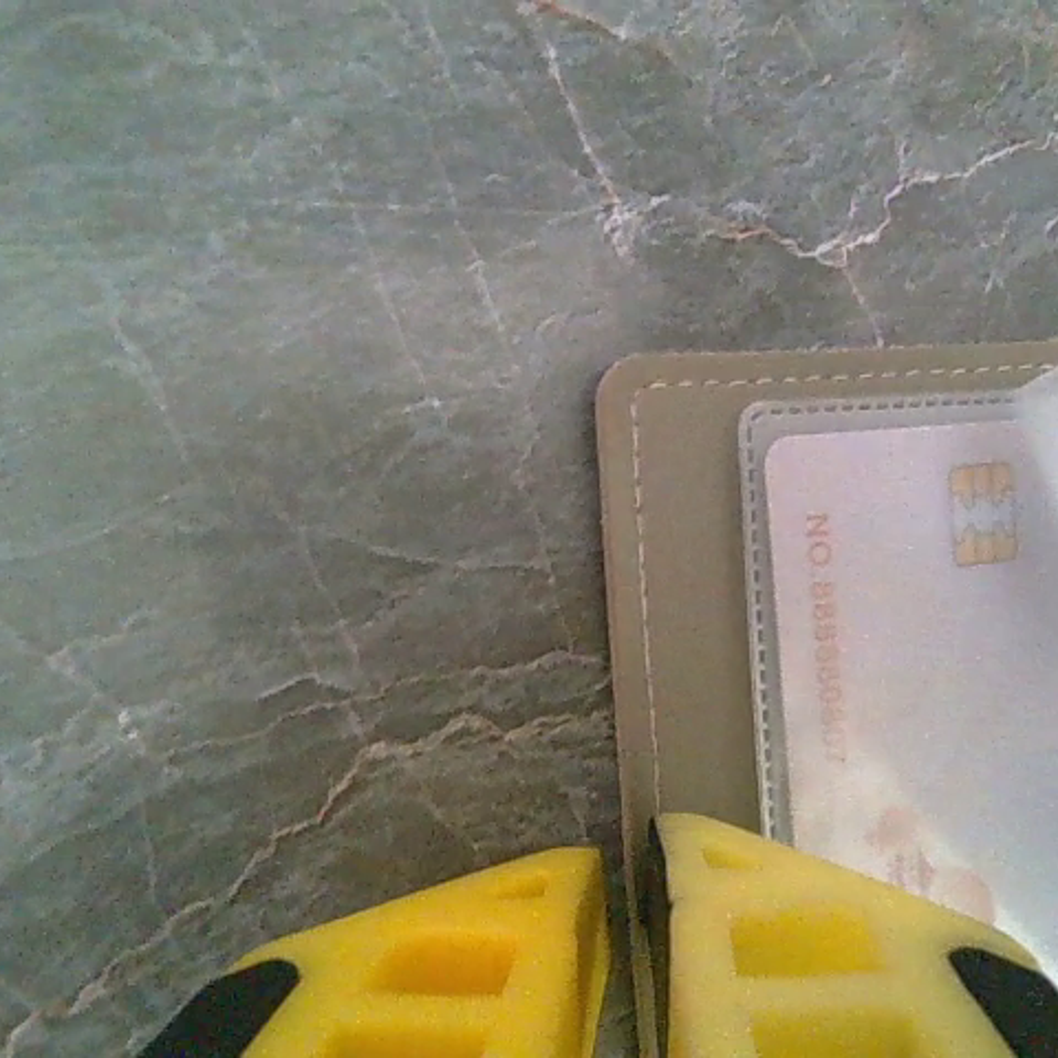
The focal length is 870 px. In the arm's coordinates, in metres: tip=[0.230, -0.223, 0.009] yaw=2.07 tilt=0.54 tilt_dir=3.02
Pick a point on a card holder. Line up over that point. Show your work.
Card holder: at (677, 618)
Going straight down, the gripper lands at: (618, 848)
Offset right in the image ≈ 0.007 m
Offset up in the image ≈ 0.025 m
Image right, in the arm's axes = (cos(yaw), sin(yaw)) = (cos(2.07), sin(2.07)) = (-0.479, 0.878)
Image up, in the arm's axes = (-sin(yaw), cos(yaw)) = (-0.878, -0.479)
Move = offset right * image right + offset up * image up = 0.007 * (-0.479, 0.878) + 0.025 * (-0.878, -0.479) = (-0.025, -0.006) m
New position = tip + move = (0.230, -0.223) + (-0.025, -0.006) = (0.205, -0.229) m
Length of the move = sqrt((-0.025)^2 + (-0.006)^2) = 0.026 m
Lined up before the move (within 0.02 m)? 0.026 >= 0.02, so no
